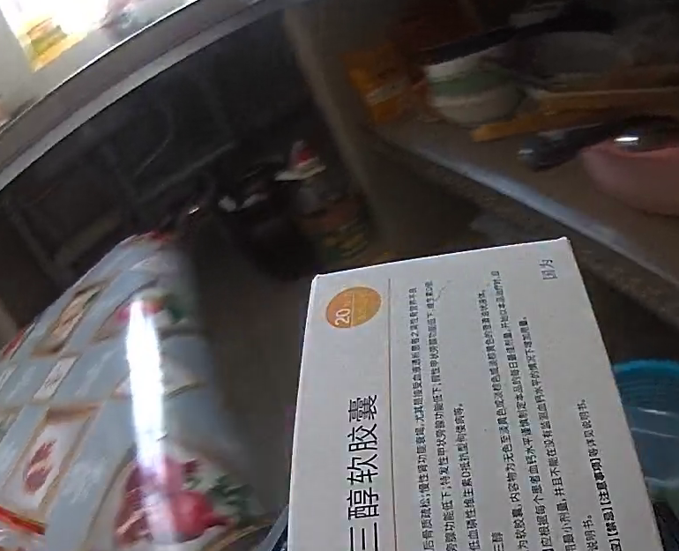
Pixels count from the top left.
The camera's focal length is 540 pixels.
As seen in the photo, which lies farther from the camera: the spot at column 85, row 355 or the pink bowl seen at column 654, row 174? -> The spot at column 85, row 355.
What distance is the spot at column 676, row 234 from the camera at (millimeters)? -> About 446 millimeters.
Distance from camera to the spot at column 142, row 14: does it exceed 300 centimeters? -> No.
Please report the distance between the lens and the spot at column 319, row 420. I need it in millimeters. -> About 111 millimeters.
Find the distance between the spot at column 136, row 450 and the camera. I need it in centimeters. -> About 34.3 centimeters.
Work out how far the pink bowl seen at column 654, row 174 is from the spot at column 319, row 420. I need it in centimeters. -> About 45.5 centimeters.
